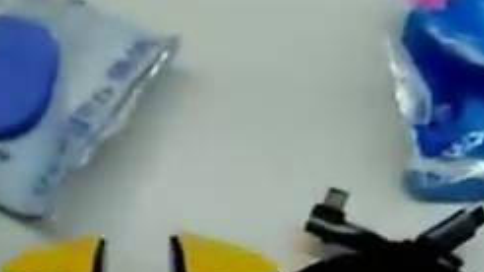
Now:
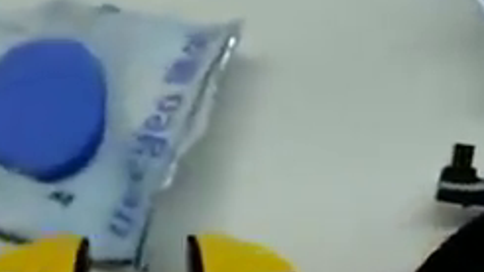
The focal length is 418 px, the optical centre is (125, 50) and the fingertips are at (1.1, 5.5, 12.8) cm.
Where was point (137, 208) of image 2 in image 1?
[55, 176]
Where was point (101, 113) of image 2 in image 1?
[47, 91]
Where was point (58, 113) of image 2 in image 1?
[12, 83]
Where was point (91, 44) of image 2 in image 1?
[55, 30]
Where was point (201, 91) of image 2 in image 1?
[129, 91]
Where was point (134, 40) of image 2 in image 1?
[91, 34]
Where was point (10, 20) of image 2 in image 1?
out of view
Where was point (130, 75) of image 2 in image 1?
[79, 65]
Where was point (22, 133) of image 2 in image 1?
out of view
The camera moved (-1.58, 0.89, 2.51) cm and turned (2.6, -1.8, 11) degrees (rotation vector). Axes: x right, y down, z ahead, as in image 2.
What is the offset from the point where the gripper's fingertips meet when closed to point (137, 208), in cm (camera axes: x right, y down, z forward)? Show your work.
Same point in image 1: (55, 176)
Lens distortion: small
With the camera's turn undone = (55, 176) rotated by (-2.6, 1.8, -11) degrees = (95, 206)
Shift in x = 95 - 137 = -42 px
Pixels from centre = 95 - 125 = -30 px
Depth = (focal length * move right - pixels from centre * move ahead) / shift = (418 * (-1.58) - (-30) * 2.51) / (-42) = (-660.44 - (-75.3)) / (-42) = -585.14 / (-42) = 13.9 cm
Right of the camera: about 0.4 cm
Down from the camera: about 5.5 cm
From the fingertips = (right, down, depth) - fingertips = (0.4, 5.5, 13.9) - (1.1, 5.5, 12.8) = (-0.7, 0.0, 1.1) cm
Between the fingers? maybe
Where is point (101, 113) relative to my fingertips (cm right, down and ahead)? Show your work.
Same point in image 1: (47, 91)
Lens distortion: small
With the camera's turn undone = (47, 91) rotated by (-2.6, 1.8, -11) degrees = (71, 123)
Shift in x = 71 - 101 = -30 px
Pixels from centre = 71 - 125 = -54 px
Depth = (focal length * move right - pixels from centre * move ahead) / shift = (418 * (-1.58) - (-54) * 2.51) / (-30) = (-660.44 - (-135.54)) / (-30) = -524.9 / (-30) = 17.5 cm
Right of the camera = (x - centre x) * depth / focal length = (101 - 125) * 17.5 / 418 = -1.0 cm
Down from the camera = (y - centre y) * depth / focal length = (113 - 50) * 17.5 / 418 = 2.6 cm
From the fingertips = (right, down, depth) - fingertips = (-1.0, 2.6, 17.5) - (1.1, 5.5, 12.8) = (-2.1, -2.9, 4.7) cm
Between the fingers? no
